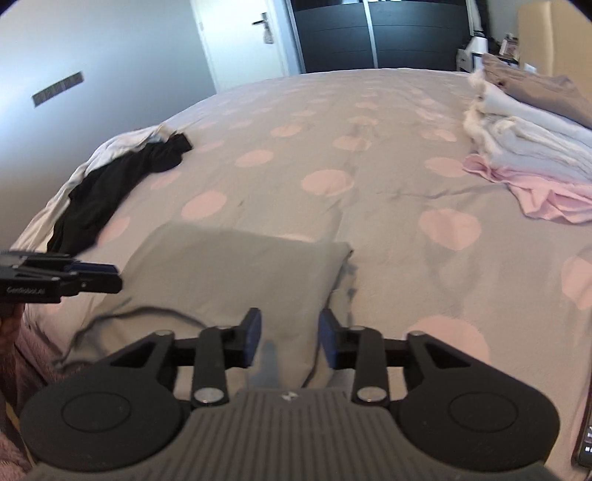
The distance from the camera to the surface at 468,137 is 409 mm.
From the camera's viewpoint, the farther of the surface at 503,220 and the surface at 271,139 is the surface at 271,139.
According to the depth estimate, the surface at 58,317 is 255 mm from the camera.
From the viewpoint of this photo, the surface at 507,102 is 226 mm away.
